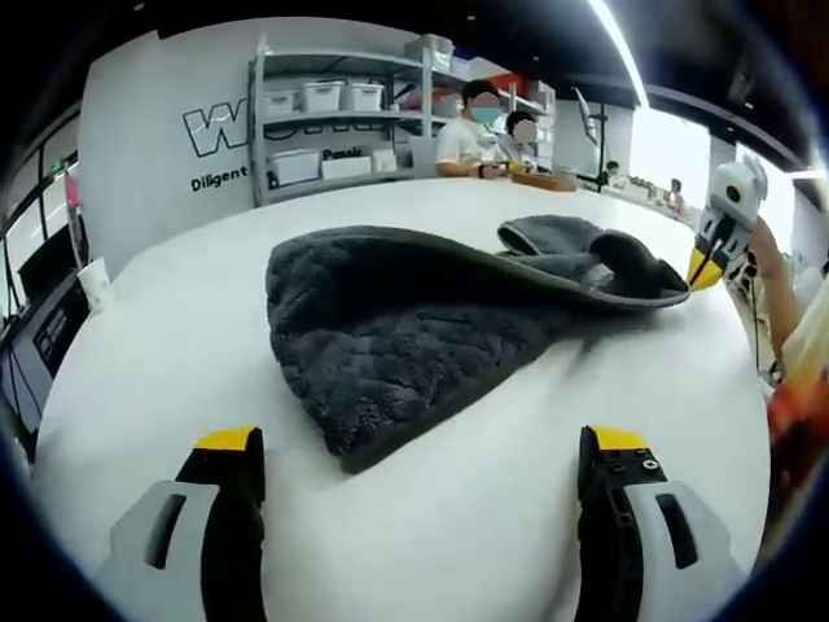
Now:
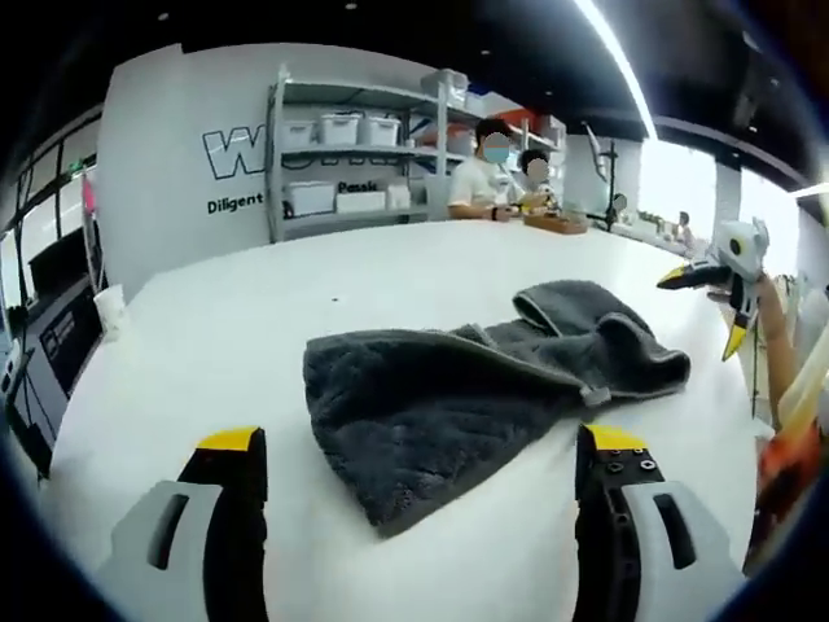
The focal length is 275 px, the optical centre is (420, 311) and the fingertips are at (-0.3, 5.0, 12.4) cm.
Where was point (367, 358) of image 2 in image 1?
[330, 256]
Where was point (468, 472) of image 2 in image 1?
[448, 390]
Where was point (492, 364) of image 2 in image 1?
[472, 263]
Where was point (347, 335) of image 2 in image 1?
[311, 235]
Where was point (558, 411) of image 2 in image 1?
[551, 331]
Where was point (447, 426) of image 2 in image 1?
[422, 335]
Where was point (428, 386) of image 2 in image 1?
[400, 291]
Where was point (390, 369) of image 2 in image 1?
[356, 265]
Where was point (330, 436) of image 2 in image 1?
[289, 345]
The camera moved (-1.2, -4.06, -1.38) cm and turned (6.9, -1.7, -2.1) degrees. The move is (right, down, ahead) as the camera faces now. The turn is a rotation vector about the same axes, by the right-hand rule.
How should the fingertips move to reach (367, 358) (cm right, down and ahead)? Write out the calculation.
In image 1: (330, 256)
Lens distortion: small
Corrected for the turn = (330, 256) rotated by (-6.9, 1.7, 2.1) degrees = (342, 287)
Disparity in y = 287 - 358 = -71 px
Pixels from centre = 287 - 311 = -24 px
Depth = (focal length * move down - pixels from centre * move ahead) / disparity = (275 * (-4.06) - (-24) * (-1.38)) / (-71) = (-1116.5 - 33.12) / (-71) = -1149.62 / (-71) = 16.2 cm
Right of the camera = (x - centre x) * depth / focal length = (367 - 420) * 16.2 / 275 = -3.1 cm
Down from the camera = (y - centre y) * depth / focal length = (358 - 311) * 16.2 / 275 = 2.8 cm
From the fingertips = (right, down, depth) - fingertips = (-3.1, 2.8, 16.2) - (-0.3, 5.0, 12.4) = (-2.8, -2.2, 3.8) cm
Would closing now pinch that exact spot? no
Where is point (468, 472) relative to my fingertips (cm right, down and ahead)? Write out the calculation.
In image 1: (448, 390)
Lens distortion: too large to triangulate
Depth ≈ 14.5 cm
Right of the camera ≈ 2.9 cm
Down from the camera ≈ 9.8 cm
From the fingertips = (right, down, depth) - fingertips = (2.9, 9.8, 14.5) - (-0.3, 5.0, 12.4) = (3.2, 4.8, 2.1) cm
Would closing now pinch that exact spot? no
